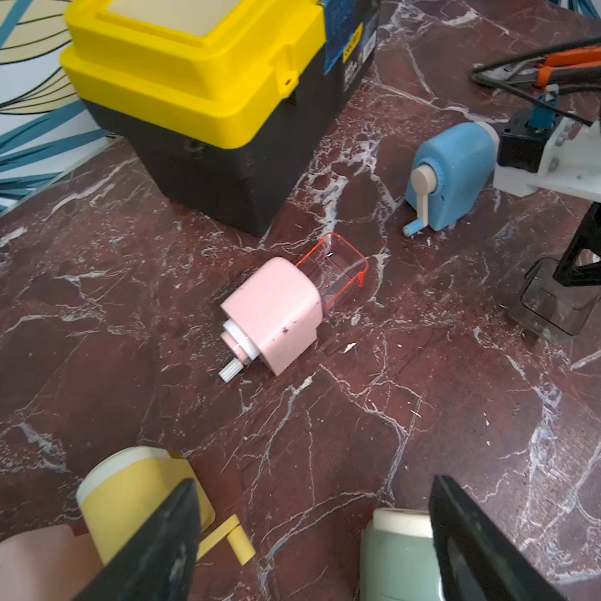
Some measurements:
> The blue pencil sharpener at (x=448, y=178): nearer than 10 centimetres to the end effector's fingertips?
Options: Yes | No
No
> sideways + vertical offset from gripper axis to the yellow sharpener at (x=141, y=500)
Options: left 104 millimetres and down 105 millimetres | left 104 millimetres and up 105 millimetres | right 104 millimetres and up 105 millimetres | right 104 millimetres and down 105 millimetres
left 104 millimetres and down 105 millimetres
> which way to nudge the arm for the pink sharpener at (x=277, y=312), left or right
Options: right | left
left
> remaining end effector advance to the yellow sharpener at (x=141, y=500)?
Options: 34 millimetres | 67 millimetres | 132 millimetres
67 millimetres
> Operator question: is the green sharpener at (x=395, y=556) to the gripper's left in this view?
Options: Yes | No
No
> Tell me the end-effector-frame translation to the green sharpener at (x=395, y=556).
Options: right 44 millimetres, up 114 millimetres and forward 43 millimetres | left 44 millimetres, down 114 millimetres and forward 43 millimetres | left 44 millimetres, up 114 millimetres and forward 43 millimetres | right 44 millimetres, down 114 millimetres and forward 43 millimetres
right 44 millimetres, down 114 millimetres and forward 43 millimetres
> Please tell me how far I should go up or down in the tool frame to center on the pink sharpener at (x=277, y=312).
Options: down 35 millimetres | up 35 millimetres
down 35 millimetres
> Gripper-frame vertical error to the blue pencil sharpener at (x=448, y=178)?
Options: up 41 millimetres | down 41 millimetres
up 41 millimetres
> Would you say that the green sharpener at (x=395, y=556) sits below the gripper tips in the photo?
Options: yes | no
yes
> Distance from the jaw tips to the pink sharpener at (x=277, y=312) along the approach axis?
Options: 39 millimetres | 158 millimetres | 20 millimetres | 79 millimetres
158 millimetres
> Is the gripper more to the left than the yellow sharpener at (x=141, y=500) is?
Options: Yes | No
No
